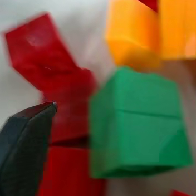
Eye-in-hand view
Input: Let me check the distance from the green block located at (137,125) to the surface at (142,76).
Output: 24 millimetres
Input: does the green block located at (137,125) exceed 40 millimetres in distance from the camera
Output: Yes
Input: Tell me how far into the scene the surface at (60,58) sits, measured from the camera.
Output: 131 millimetres
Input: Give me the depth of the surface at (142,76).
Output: 99 millimetres
